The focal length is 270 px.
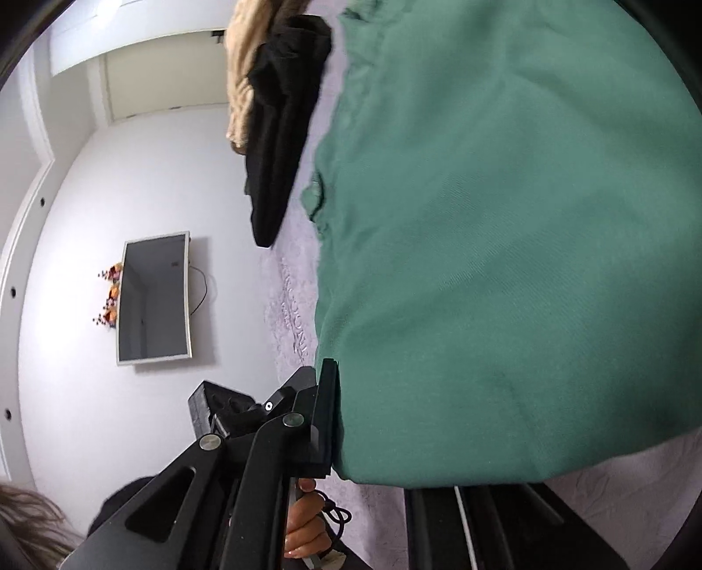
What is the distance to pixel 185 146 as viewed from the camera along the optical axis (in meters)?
1.609

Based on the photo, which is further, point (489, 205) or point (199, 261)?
point (199, 261)

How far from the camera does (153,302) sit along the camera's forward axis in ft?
3.676

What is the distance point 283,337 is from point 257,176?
302 mm

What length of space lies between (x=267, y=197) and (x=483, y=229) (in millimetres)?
443

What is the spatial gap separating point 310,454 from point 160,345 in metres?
1.335

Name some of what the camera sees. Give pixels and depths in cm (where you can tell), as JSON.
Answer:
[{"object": "wall screen", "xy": [154, 298], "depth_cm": 113.1}, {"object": "shorts", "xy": [505, 241]}]

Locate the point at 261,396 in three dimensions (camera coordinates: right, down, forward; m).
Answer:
(-0.408, 0.483, 1.210)

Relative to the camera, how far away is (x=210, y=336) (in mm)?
1229

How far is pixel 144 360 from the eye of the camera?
1.001m

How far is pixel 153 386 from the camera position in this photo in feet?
3.321

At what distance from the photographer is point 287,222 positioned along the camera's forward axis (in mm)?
454

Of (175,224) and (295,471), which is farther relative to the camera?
(175,224)

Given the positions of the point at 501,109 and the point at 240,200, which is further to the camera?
the point at 240,200

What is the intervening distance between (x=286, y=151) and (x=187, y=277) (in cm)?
114.8

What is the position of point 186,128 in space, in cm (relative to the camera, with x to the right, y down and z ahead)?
(-137.3, -146.8, 168.4)

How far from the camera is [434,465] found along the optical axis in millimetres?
60

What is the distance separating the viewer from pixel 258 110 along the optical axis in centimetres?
43.7
